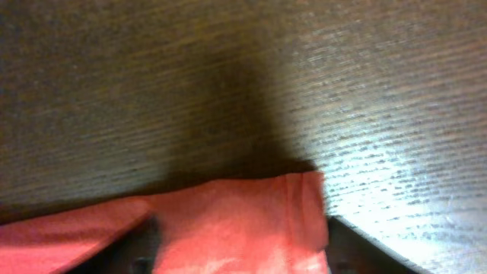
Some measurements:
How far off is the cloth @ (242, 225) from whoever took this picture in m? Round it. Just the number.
0.09
